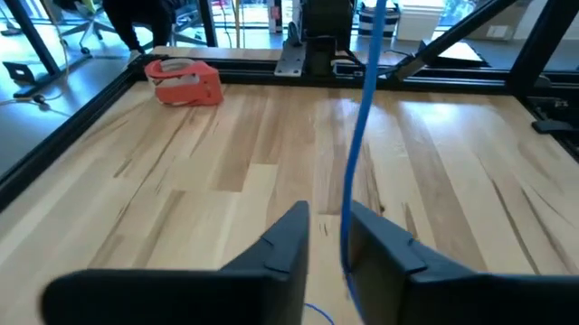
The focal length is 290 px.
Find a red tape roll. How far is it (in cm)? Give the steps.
Location: (184, 81)
Opposite edges: (149, 82), (220, 82)
Apparent size = 220 - 149 = 71 px
True size ~ 11.8 cm
Depth = focal length * true size / apparent size = 290 * 11.8 / 71 = 48.2 cm
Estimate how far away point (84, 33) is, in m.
2.959
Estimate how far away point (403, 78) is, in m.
0.554
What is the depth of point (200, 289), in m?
0.035
